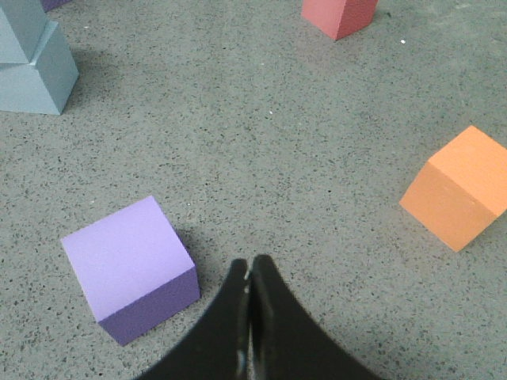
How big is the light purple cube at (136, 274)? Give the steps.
Actual span ≈ 8.1 cm
Opposite edges: (107, 216), (160, 322)
Span in the image = √((160 - 107)² + (322 - 216)²) = 119 px
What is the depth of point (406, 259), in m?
0.310
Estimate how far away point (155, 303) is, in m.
0.243
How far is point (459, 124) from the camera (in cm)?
39.8
